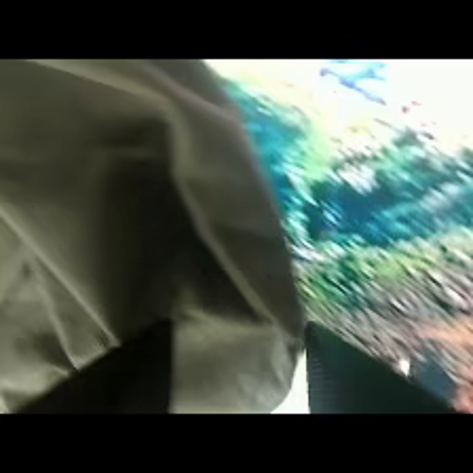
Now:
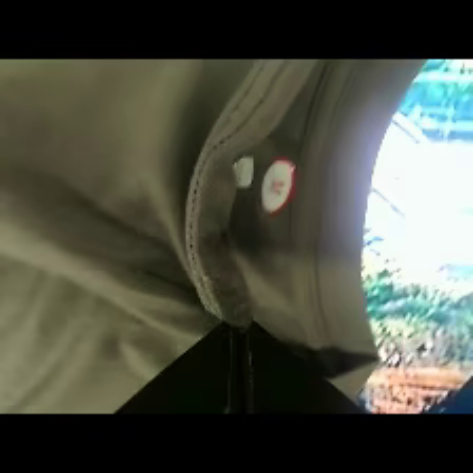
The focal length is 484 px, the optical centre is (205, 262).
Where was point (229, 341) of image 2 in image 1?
on the gripper
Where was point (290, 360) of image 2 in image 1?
on the gripper
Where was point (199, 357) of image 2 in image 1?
on the gripper
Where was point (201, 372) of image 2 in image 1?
on the gripper
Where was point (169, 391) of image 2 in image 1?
on the gripper
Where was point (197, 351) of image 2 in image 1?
on the gripper
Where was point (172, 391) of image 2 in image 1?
on the gripper
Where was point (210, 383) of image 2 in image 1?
on the gripper
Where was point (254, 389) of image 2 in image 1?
on the gripper
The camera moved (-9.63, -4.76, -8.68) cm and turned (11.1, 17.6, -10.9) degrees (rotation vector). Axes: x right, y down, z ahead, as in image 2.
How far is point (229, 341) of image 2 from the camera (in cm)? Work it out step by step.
Same point in image 1: it moves with the camera, so can't triangulate
Depth by eye ≈ 14.4 cm
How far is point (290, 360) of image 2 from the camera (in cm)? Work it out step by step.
Same point in image 1: it moves with the camera, so can't triangulate
Depth by eye ≈ 12.7 cm
